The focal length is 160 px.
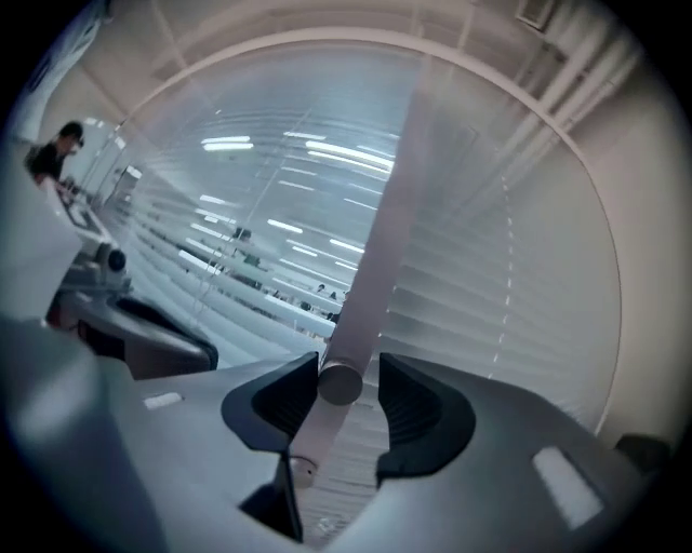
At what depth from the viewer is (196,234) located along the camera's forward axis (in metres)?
0.162

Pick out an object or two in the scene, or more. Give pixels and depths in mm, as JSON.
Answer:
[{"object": "pale tilt wand", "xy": [373, 250], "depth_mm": 129}]

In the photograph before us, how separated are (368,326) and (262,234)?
140mm

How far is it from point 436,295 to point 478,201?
0.450ft

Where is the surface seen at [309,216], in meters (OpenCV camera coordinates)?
(-0.039, -0.060, 0.163)

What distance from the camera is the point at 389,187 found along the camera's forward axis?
0.139 meters

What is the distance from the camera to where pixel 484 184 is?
166mm

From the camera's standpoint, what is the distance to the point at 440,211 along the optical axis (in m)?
0.152

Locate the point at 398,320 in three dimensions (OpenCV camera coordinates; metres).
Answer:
(0.042, 0.038, 0.129)

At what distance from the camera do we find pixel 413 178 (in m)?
0.142

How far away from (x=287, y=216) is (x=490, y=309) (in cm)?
23.2

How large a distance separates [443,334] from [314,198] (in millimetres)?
186

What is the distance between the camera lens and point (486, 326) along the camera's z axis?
0.129m

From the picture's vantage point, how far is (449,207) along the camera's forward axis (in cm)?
15.4

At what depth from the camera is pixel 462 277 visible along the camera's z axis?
0.455ft
